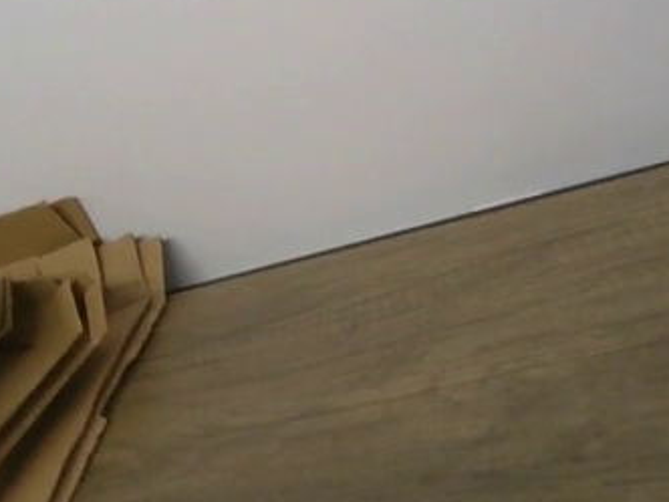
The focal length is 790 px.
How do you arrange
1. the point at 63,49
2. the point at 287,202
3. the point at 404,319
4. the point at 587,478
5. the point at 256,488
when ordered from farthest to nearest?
1. the point at 287,202
2. the point at 63,49
3. the point at 404,319
4. the point at 256,488
5. the point at 587,478

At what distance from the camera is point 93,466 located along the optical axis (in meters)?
0.464

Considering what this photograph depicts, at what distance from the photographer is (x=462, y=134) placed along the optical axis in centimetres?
55.6

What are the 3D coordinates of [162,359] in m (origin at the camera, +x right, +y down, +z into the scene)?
(-0.119, 0.075, 0.540)

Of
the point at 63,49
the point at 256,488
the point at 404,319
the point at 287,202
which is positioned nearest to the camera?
the point at 256,488

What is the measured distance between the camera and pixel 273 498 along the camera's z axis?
1.274 ft

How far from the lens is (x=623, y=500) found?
0.316m

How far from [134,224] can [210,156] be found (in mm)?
94

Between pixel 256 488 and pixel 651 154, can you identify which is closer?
pixel 256 488

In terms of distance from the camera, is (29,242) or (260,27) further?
(29,242)

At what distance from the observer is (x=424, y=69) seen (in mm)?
533

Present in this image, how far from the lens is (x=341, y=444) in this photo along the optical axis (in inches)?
15.92

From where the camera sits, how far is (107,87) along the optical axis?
0.567 meters

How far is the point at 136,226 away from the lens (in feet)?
2.066

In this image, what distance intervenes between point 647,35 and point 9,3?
42.8cm

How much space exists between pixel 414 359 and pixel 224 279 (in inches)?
9.77

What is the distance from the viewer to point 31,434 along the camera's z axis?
0.493 m

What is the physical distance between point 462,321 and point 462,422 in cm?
8.0

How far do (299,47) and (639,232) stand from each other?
25.1cm

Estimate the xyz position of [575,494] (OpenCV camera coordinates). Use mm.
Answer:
(101, 102, 327)

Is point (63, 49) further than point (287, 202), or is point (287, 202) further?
point (287, 202)

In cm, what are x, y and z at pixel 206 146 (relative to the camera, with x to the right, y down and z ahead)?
(-9.5, -7.7, 58.3)

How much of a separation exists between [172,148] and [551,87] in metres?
0.275
